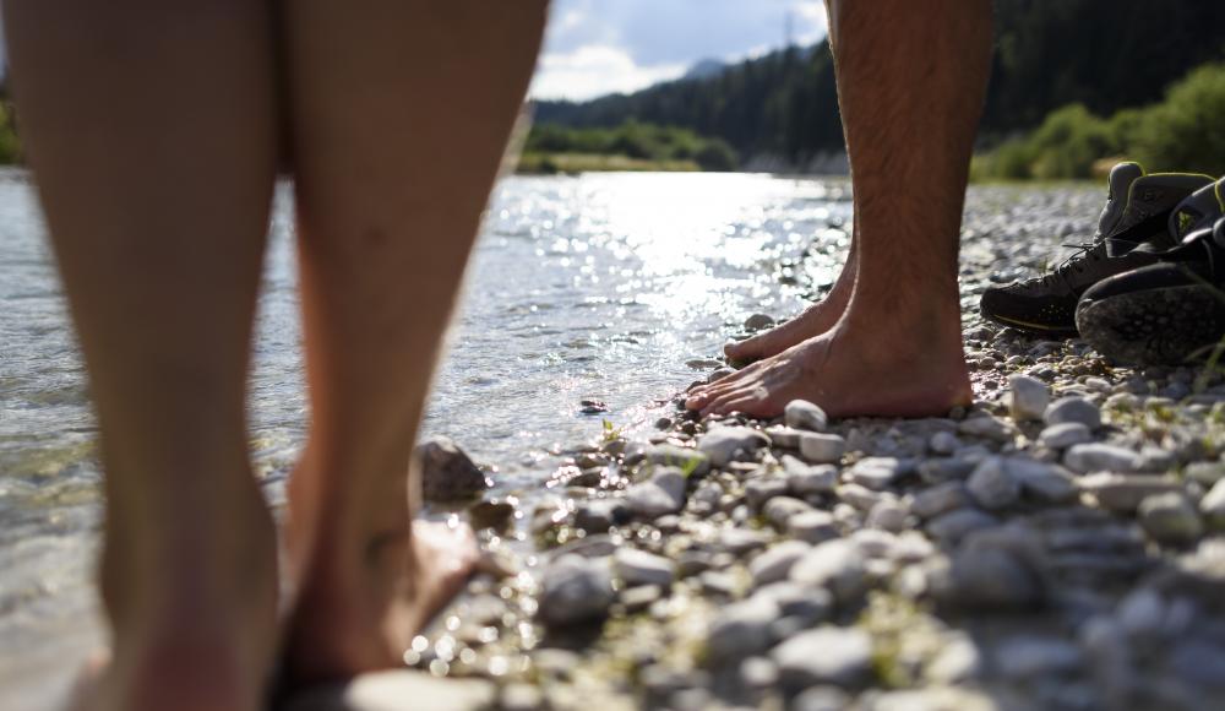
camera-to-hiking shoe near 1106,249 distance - 1.164m
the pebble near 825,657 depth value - 0.637m
